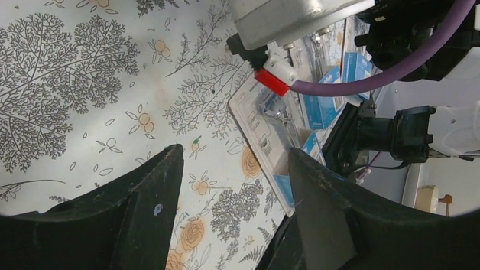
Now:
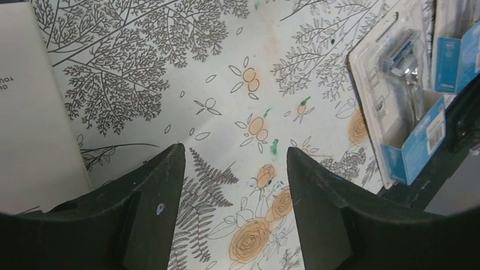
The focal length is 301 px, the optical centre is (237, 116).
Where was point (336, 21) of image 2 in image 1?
[213, 76]
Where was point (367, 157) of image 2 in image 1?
[264, 187]
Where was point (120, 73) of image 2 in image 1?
[27, 119]
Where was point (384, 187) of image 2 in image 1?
[286, 216]
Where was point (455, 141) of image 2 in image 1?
[340, 170]
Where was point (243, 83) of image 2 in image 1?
[139, 126]
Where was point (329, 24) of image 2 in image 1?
[208, 79]
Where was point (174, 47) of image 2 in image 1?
[76, 97]
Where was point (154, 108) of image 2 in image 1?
[59, 147]
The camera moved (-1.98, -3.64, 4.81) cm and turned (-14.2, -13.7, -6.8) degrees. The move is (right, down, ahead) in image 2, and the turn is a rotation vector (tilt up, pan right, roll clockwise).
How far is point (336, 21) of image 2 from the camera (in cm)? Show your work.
Same point in image 1: (213, 76)
Lens distortion: small
Without the rotation = (213, 76) rotated by (14.2, 13.7, 6.8) degrees = (297, -4)
Disparity in x = 297 - 336 = -39 px
Pixels from centre = 297 - 237 = 60 px
Depth = (focal length * move right - pixels from centre * move ahead) / disparity = (301 * (-1.98) - 60 * 4.81) / (-39) = (-595.98 - 288.6) / (-39) = -884.58 / (-39) = 22.7 cm
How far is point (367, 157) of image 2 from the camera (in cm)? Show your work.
Same point in image 1: (264, 187)
Lens distortion: small
Without the rotation = (264, 187) rotated by (14.2, 13.7, 6.8) degrees = (333, 120)
Disparity in y = 120 - 157 = -37 px
Pixels from centre = 120 - 116 = 4 px
Depth = (focal length * move down - pixels from centre * move ahead) / disparity = (301 * (-3.64) - 4 * 4.81) / (-37) = (-1095.64 - 19.24) / (-37) = -1114.88 / (-37) = 30.1 cm
